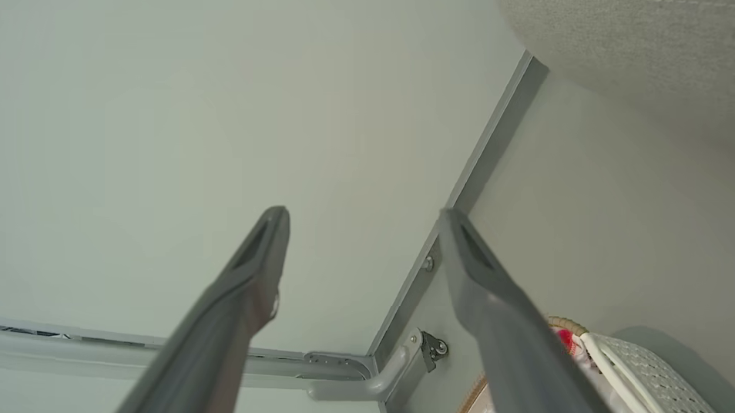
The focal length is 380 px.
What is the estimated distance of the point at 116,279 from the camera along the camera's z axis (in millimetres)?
715

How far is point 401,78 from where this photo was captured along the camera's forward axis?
0.630 metres

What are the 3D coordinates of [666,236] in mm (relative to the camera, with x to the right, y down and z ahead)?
(358, 36, 458)

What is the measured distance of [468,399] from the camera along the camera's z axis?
0.495 meters

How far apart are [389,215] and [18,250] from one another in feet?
2.258

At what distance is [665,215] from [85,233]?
89.1cm

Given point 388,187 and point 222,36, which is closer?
point 222,36

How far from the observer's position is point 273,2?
1.752ft

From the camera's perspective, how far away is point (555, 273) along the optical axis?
1.962 feet

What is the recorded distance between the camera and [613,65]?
0.830 feet

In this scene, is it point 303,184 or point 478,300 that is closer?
point 478,300

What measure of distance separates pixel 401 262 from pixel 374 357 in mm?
304

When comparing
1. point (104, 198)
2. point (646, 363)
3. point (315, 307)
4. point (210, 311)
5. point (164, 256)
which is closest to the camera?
point (210, 311)

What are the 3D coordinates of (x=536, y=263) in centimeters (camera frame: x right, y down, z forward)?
(27.8, 9.3, 63.5)

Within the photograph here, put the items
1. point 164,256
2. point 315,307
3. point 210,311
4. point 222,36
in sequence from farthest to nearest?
point 315,307 > point 164,256 > point 222,36 > point 210,311

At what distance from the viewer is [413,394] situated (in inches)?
35.02

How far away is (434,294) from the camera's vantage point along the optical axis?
89.1 centimetres

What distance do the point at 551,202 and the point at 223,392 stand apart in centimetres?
65.3

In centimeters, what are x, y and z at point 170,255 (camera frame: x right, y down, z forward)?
(-38.1, 9.5, 71.5)

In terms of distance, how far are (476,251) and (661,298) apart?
1.609 feet

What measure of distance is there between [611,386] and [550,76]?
54.0 cm

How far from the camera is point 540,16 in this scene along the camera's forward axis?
0.932 ft

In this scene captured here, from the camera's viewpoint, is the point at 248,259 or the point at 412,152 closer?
the point at 248,259
